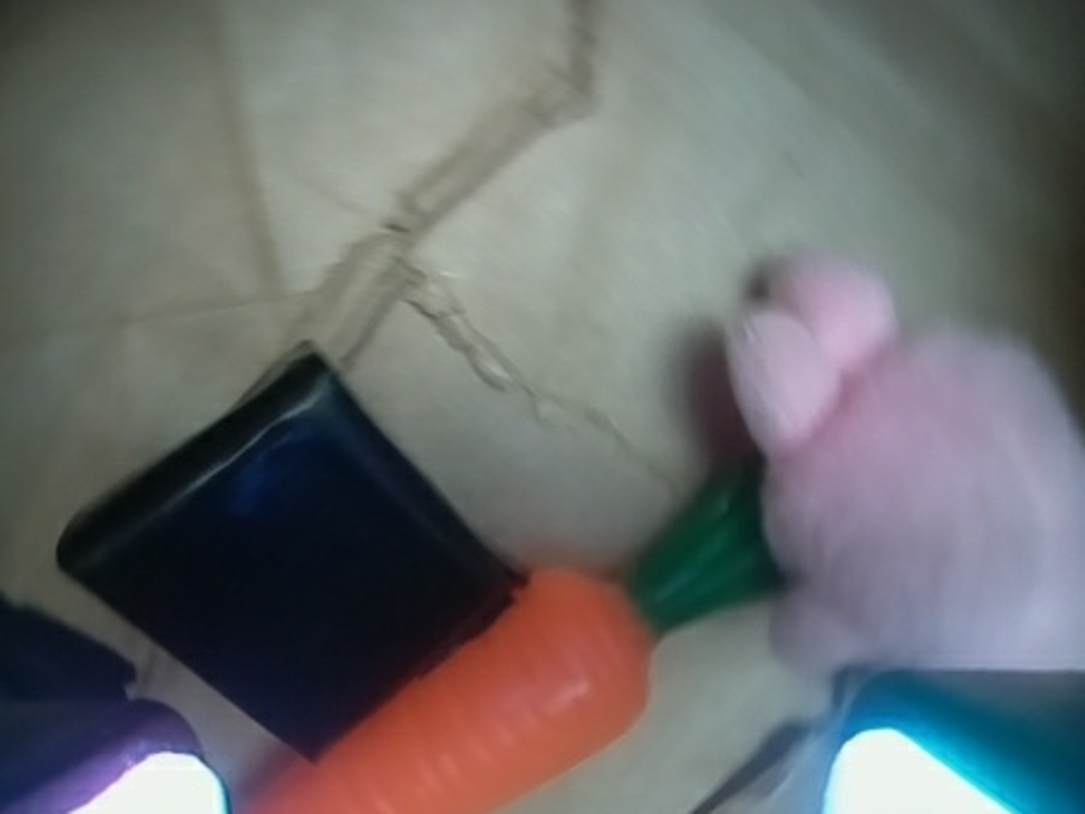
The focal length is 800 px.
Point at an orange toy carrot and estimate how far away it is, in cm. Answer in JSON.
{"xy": [453, 735], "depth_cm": 11.8}
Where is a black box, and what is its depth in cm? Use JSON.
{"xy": [286, 551], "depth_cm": 11.2}
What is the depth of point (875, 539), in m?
0.10
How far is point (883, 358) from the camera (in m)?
0.11
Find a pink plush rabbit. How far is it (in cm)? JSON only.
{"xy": [926, 489], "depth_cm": 10.2}
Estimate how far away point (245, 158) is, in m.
0.12
